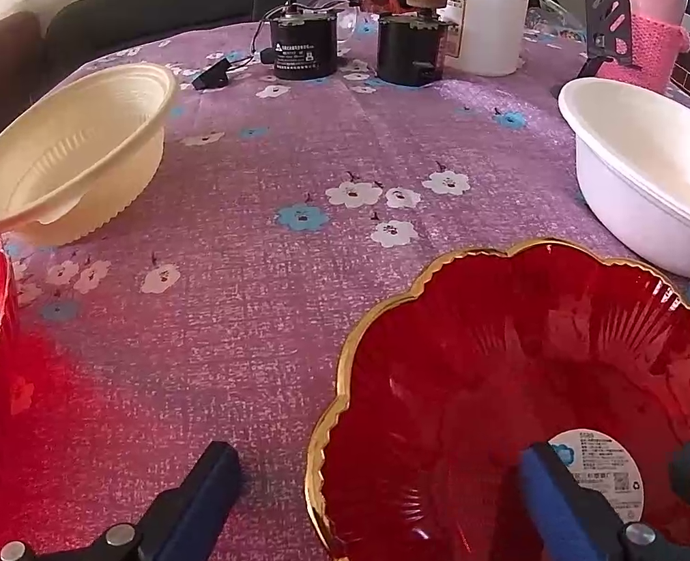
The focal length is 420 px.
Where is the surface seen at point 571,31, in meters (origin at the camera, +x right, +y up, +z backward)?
(0.609, 0.732, -0.908)

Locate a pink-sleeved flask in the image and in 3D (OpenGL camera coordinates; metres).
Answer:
(652, 24), at (0.275, 0.256, -0.259)

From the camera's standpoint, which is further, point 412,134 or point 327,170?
point 412,134

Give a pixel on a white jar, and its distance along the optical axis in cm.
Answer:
(484, 17), 30.4 cm

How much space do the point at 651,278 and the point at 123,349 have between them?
20.2 centimetres

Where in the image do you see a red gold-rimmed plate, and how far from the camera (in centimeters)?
[491, 392], 12.7 centimeters

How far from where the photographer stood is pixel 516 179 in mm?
216

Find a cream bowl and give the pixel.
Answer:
(75, 147)

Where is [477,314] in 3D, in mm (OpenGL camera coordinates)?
(43, -11, -132)

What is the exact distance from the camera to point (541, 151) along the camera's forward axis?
0.240 metres

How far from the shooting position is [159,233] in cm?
19.3

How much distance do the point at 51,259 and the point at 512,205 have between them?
244mm

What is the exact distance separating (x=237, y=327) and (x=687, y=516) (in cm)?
17.6

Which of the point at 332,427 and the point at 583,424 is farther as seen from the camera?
the point at 583,424

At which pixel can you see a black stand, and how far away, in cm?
[611, 27], 26.9 cm

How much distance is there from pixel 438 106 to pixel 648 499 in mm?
270

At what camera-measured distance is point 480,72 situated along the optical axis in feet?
1.129

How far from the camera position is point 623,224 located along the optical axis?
0.166m

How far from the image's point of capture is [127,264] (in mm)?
179

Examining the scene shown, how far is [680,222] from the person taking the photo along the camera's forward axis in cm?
13.0

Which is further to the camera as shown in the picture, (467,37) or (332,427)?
(467,37)

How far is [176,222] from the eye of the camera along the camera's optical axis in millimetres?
198
